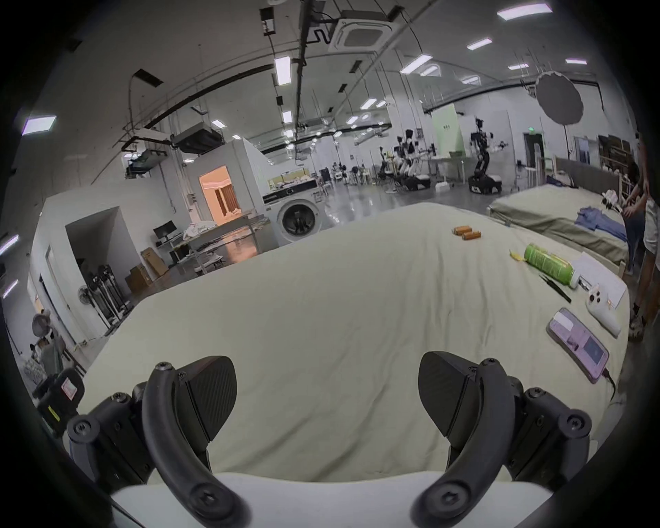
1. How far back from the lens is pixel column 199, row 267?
It's roughly 2773mm from the lens.
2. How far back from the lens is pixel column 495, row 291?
It's roughly 318mm from the lens.
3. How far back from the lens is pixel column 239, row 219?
It's roughly 1880mm from the lens.
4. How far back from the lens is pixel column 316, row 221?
It's roughly 2061mm from the lens.
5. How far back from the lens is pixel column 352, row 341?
It's roughly 342mm from the lens.
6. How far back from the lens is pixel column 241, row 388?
It's roughly 294mm from the lens.
